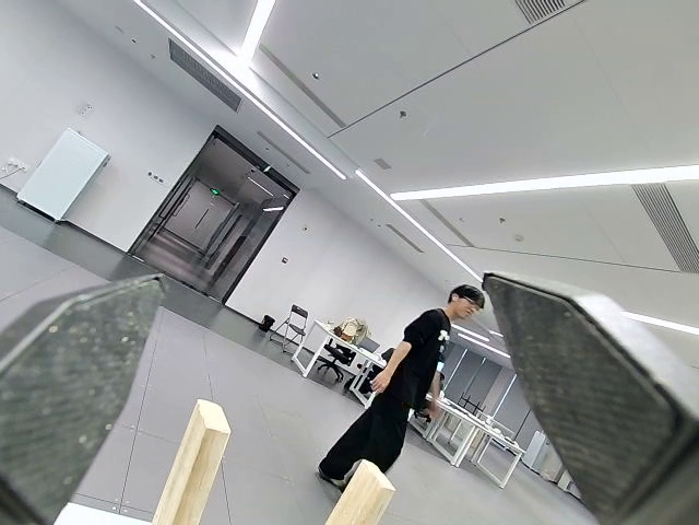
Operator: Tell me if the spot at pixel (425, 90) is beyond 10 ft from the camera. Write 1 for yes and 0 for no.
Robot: 0
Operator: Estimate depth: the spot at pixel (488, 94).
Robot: That's 6.9 ft.
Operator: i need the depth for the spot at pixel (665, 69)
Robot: That's 4.9 ft.
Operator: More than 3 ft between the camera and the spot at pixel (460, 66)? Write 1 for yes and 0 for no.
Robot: 1
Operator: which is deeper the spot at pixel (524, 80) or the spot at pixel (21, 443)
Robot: The spot at pixel (524, 80) sits farther back.
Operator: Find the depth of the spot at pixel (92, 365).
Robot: Depth: 0.2 ft.
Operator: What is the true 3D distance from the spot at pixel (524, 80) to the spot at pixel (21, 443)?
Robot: I get 8.0 ft.
